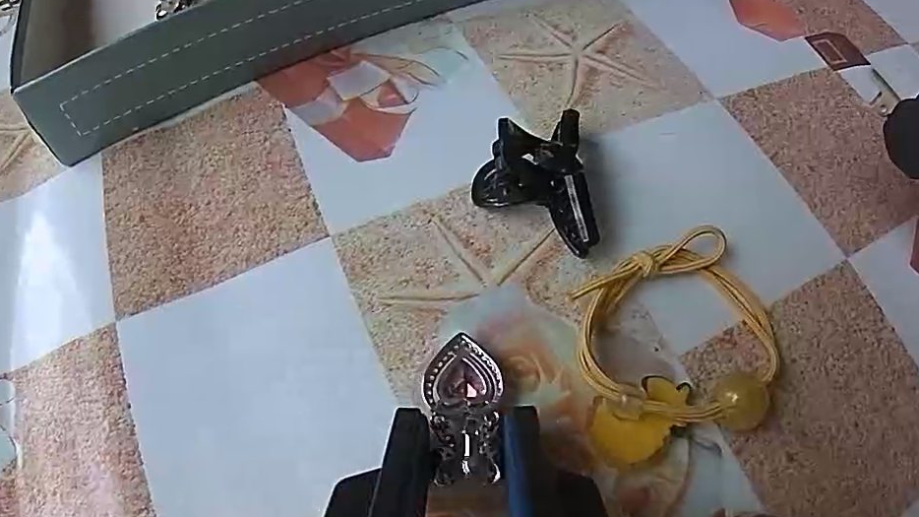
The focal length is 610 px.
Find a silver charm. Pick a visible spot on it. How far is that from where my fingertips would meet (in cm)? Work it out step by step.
Where the fingertips would meet: pixel (467, 429), depth ≈ 13.1 cm
Silver charm: pixel (463, 386), depth ≈ 13.2 cm
Forward = object depth − fingertip depth = 13.2 − 13.1 = 0.1 cm
Right of the fingertips ≈ -0.1 cm
Down from the fingertips ≈ -0.9 cm
Straight-line distance = √(forward² + right² + down²) = √(0.1² + (-0.1)² + (-0.9)²) = 0.9 cm
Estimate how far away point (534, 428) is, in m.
0.11
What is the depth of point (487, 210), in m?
0.16
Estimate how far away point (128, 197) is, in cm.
16.2
